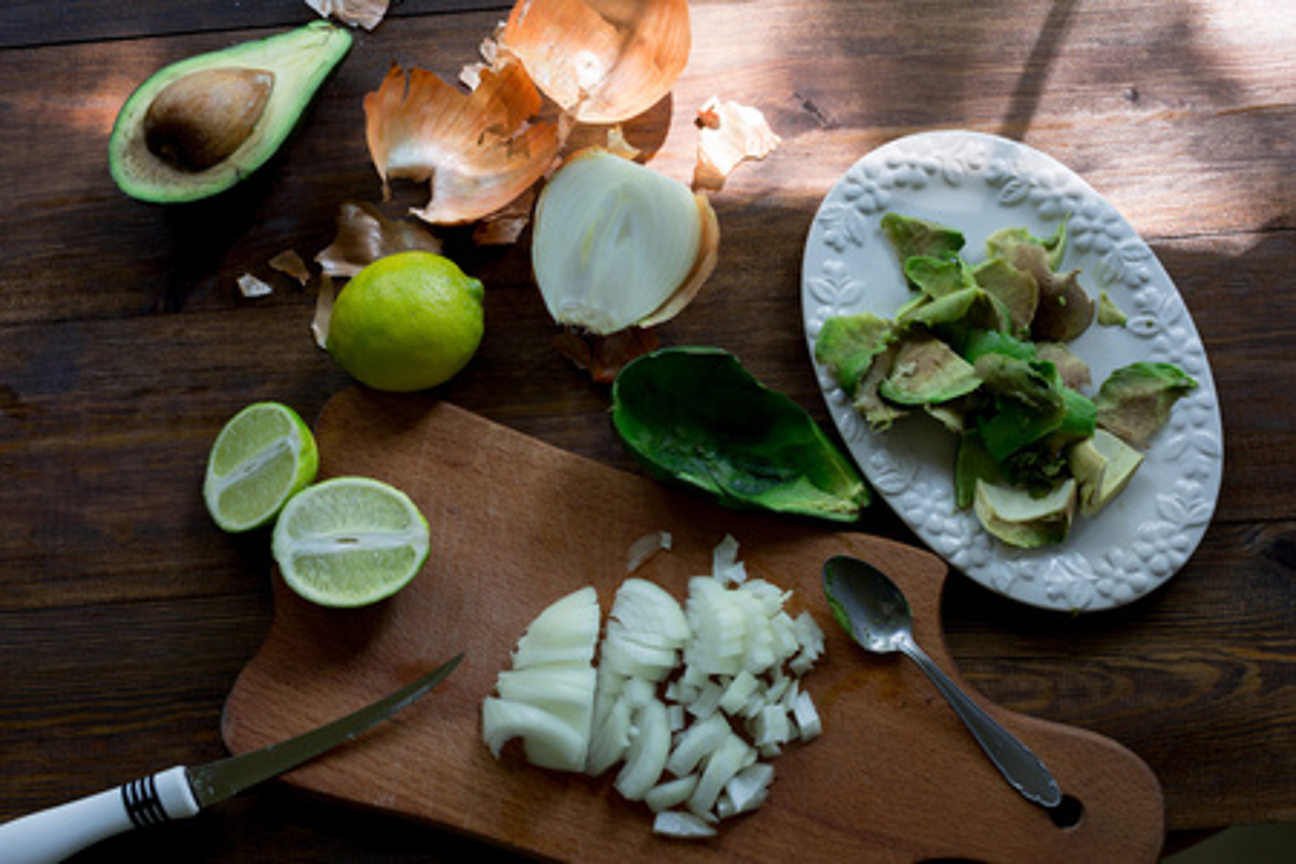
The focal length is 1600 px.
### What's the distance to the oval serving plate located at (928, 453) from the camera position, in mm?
Roughly 634 millimetres.

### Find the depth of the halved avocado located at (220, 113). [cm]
Roughly 62.8 centimetres.

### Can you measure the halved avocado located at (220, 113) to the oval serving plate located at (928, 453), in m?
Roughly 0.310 metres.

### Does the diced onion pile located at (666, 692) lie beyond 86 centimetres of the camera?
No.

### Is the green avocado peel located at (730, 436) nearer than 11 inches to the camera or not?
No.

